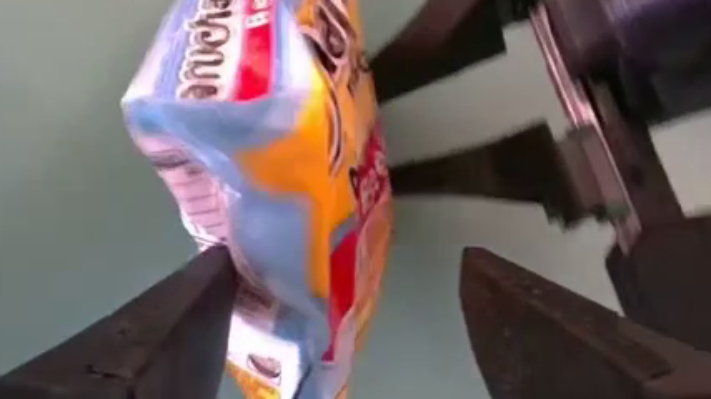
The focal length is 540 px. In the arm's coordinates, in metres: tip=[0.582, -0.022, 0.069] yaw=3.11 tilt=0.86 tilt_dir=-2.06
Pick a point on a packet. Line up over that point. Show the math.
Packet: pixel (248, 103)
Where the gripper would land: (234, 314)
Gap right in the image ≈ -0.032 m, after correcting for the viewing angle (in raw pixels, the point is right of the landing spot)
Gap up in the image ≈ 0.020 m
Image right, in the arm's axes = (cos(yaw), sin(yaw)) = (cos(3.11), sin(3.11)) = (-1.000, 0.032)
Image up, in the arm's axes = (-sin(yaw), cos(yaw)) = (-0.032, -1.000)
Move = gap right × image right + gap up × image up = -0.032 × (-1.000, 0.032) + 0.020 × (-0.032, -1.000) = (0.031, -0.021) m
Target = tip + move = (0.582, -0.022) + (0.031, -0.021) = (0.613, -0.043) m
Distance to move = √(0.031² + (-0.021)²) = 0.037 m
Lined up already (within 0.02 m)? 0.037 ≥ 0.02, so no
